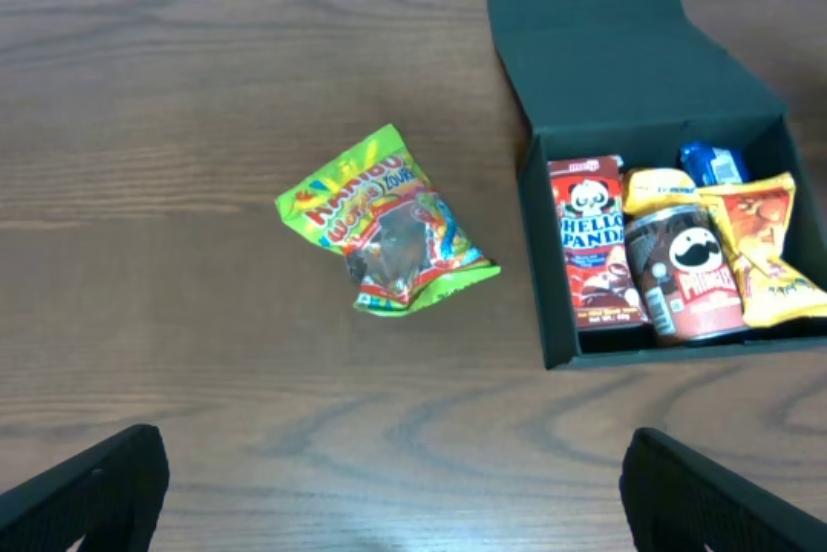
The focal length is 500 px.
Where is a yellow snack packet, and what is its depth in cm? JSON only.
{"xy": [751, 206], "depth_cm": 37.2}
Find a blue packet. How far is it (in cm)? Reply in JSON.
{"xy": [714, 166], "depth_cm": 41.1}
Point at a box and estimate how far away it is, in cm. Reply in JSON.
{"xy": [628, 86], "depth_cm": 42.5}
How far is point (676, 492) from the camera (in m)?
0.08
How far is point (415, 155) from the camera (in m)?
0.49
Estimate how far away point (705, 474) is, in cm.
7.3
